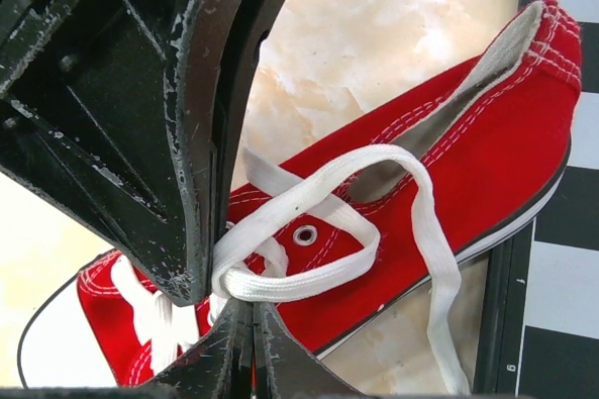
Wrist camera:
Which is it in the photo: is the white shoelace at [164, 322] up or down from the red canvas shoe at [455, 136]?
=> down
To end up at the red canvas shoe at [455, 136], should the white shoelace at [164, 322] be nudged left or right?
=> right
